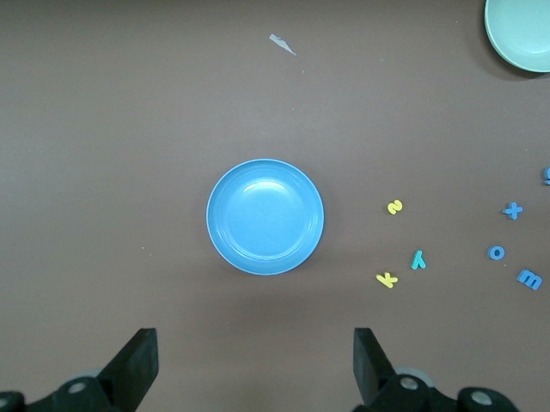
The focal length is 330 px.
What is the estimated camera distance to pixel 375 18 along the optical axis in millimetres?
559

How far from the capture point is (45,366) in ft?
2.01

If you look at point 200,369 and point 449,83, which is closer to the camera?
point 449,83

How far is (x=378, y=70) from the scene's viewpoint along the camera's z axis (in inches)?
22.25

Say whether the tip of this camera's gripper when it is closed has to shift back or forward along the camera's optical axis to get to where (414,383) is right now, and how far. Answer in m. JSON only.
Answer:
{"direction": "back", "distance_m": 0.062}

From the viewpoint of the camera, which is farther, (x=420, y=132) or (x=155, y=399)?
(x=155, y=399)

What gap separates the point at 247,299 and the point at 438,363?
36.9 cm

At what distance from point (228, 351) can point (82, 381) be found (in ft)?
1.78

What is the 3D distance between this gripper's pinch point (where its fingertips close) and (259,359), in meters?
0.49

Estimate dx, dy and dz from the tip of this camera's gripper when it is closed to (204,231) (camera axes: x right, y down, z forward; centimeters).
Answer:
(-11.8, -2.4, 42.6)

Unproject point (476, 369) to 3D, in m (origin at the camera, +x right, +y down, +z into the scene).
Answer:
(0.363, 0.292, 0.603)

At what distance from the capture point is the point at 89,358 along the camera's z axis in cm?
61.1

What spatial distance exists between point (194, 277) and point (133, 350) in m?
0.48

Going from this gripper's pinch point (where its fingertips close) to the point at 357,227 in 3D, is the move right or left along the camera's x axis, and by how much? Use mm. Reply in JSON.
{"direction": "right", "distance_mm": 150}

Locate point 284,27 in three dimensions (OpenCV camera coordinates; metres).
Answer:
(0.012, -0.309, 0.562)

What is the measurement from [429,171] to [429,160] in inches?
0.70

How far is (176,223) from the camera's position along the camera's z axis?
589 millimetres

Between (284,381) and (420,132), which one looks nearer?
(420,132)

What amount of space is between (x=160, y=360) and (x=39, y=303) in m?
0.24

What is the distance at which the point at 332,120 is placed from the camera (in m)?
0.57

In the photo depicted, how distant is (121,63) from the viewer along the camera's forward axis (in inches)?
22.41

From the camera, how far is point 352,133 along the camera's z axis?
0.57 meters

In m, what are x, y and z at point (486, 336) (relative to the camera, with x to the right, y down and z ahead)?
(0.379, 0.230, 0.598)

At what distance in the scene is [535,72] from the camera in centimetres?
56.3

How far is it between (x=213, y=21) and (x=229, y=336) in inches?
21.85
